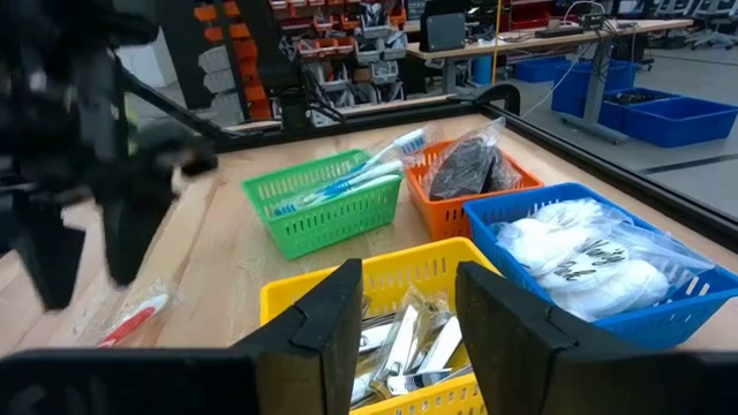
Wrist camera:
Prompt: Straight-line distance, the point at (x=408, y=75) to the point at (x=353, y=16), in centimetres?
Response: My estimate is 80.7 centimetres.

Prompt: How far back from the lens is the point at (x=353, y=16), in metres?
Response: Roughly 2.256 metres.

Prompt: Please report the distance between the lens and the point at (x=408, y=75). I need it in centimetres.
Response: 294.3 centimetres or so.

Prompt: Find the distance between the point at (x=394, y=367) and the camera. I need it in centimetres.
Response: Estimated at 22.9 centimetres.

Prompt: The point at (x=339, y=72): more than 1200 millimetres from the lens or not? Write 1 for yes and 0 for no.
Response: 1

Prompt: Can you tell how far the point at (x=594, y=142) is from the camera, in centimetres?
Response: Approximately 303.5 centimetres.

